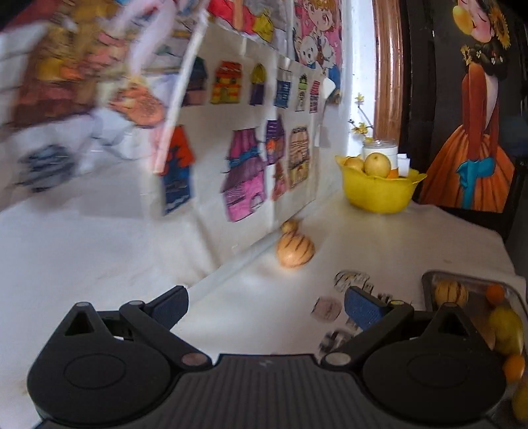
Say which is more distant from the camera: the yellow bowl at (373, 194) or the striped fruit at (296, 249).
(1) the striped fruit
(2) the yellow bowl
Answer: 2
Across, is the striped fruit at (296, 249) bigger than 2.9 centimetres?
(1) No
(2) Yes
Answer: 2
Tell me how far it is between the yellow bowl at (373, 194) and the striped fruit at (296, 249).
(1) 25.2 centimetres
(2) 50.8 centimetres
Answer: 1
